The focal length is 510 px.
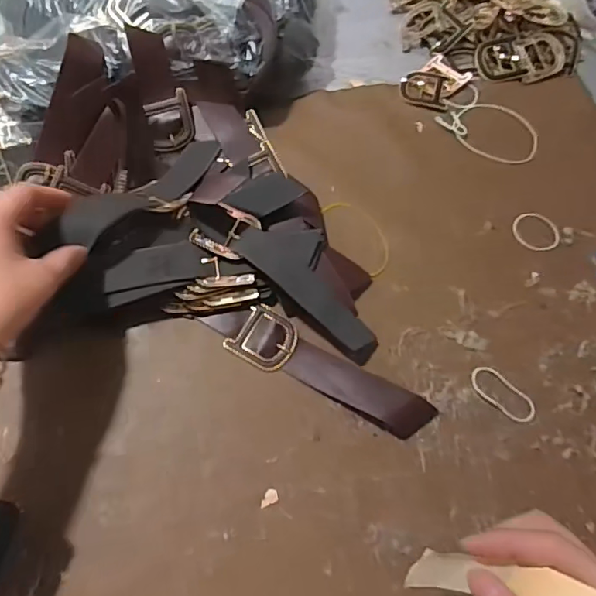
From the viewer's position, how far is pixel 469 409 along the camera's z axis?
1.400 feet

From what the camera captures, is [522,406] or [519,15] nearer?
[522,406]

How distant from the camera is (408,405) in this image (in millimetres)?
412

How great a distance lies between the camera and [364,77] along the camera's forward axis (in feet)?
1.807

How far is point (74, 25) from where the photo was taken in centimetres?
40.7

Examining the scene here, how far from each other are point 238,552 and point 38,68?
16.08 inches

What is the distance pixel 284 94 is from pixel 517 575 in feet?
1.397

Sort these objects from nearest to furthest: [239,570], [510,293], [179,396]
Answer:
[239,570] < [179,396] < [510,293]

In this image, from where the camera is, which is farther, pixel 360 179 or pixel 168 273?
pixel 360 179

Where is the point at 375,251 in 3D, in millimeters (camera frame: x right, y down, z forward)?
(67, -43, 467)

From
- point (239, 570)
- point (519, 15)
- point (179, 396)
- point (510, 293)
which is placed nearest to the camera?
point (239, 570)

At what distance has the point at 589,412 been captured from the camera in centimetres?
43.7

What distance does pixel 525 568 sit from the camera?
0.970 feet

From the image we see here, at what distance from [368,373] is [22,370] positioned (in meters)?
0.271

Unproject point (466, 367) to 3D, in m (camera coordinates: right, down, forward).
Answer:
(0.130, 0.053, 0.435)

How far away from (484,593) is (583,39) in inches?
22.70

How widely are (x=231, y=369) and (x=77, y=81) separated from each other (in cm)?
26.8

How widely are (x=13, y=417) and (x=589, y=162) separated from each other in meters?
0.564

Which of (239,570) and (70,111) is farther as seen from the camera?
(70,111)

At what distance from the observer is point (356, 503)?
1.275ft

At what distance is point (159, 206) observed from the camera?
40.1cm

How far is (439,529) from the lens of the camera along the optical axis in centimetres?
38.7

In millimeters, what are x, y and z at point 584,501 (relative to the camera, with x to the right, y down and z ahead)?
(200, 142, 414)
